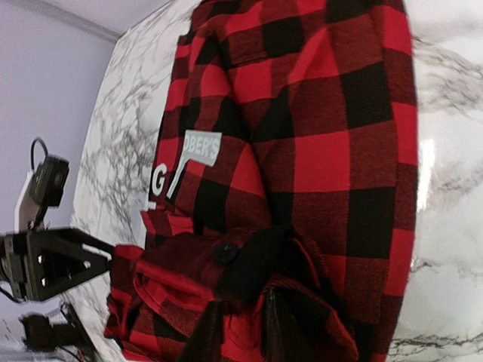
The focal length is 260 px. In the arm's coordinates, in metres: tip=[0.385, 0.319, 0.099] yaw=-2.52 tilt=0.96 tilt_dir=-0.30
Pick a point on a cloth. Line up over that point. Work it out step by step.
Cloth: pixel (287, 128)
Where the gripper would land: (237, 310)
Gap right in the picture: about -0.009 m (measured in the arm's xy plane; from this camera angle, the point appears right of the landing spot)
Gap up in the picture: about 0.104 m
Picture right, in the arm's axes = (cos(yaw), sin(yaw)) = (cos(-2.52), sin(-2.52)) = (-0.813, -0.582)
Picture up, in the arm's axes = (-sin(yaw), cos(yaw)) = (0.582, -0.813)
Move = gap right * picture right + gap up * picture up = -0.009 * (-0.813, -0.582) + 0.104 * (0.582, -0.813) = (0.068, -0.079) m
Goal = tip + move = (0.385, 0.319) + (0.068, -0.079) = (0.453, 0.240) m
Distance to move = sqrt(0.068^2 + (-0.079)^2) = 0.104 m
Already lined up (within 0.02 m)? 0.104 >= 0.02, so no
